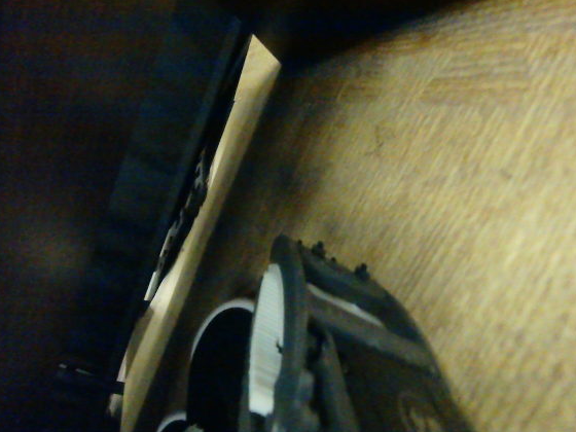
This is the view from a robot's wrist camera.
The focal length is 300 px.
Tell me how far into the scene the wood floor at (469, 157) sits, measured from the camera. 76 mm
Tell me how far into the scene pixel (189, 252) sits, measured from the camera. 307 mm
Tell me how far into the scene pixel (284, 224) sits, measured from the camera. 145 mm
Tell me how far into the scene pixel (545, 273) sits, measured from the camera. 58 mm
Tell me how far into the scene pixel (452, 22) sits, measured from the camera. 94 mm
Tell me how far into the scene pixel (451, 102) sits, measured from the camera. 85 mm
